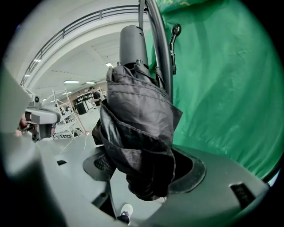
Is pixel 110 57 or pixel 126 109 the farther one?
pixel 110 57

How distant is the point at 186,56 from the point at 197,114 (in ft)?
0.577

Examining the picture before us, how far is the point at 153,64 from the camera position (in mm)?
227

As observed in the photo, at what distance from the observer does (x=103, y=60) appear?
237.8 cm

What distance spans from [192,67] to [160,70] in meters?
0.130

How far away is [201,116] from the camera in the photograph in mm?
144

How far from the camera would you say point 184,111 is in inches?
7.71

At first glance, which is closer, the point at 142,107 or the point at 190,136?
the point at 142,107

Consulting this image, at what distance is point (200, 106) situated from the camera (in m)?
0.143

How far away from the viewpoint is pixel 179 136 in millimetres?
222

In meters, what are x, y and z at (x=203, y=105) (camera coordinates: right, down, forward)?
(0.155, -0.018, 0.133)

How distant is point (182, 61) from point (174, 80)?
0.069 m

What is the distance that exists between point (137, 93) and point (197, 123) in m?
0.192

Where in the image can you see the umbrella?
(140, 133)

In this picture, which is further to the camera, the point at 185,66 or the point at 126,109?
the point at 185,66

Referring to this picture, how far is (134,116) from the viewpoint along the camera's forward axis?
0.073m

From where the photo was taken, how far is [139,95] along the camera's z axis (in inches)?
2.89

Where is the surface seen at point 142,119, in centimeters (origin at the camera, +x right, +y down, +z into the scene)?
(0.0, 0.8, 7.3)
